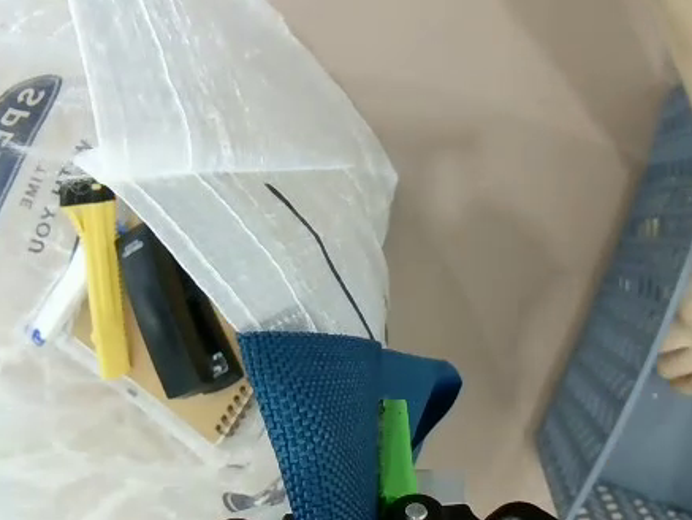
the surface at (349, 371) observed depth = 9.7cm.
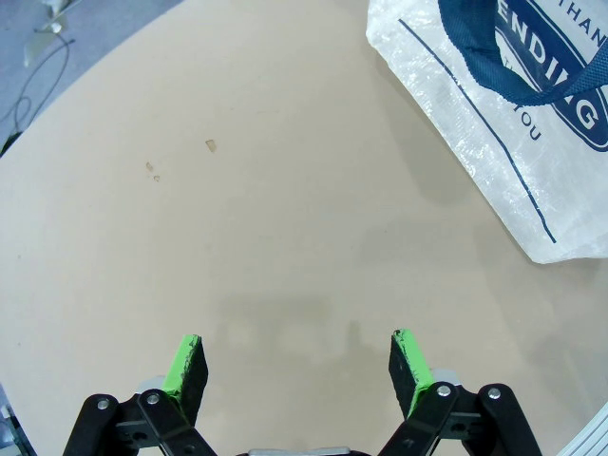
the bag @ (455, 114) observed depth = 25.7cm.
